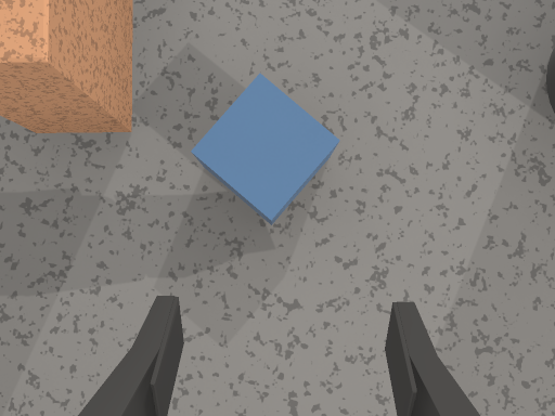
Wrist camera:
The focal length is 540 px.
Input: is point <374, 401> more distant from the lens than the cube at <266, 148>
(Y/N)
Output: Y
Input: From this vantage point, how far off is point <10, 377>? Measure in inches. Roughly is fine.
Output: approx. 7in
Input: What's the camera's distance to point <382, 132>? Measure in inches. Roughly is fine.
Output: approx. 8in
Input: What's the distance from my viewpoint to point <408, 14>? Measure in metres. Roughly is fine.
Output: approx. 0.20m
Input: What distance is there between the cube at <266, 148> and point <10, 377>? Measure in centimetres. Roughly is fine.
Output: approx. 12cm
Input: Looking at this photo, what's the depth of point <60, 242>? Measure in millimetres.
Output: approx. 192mm
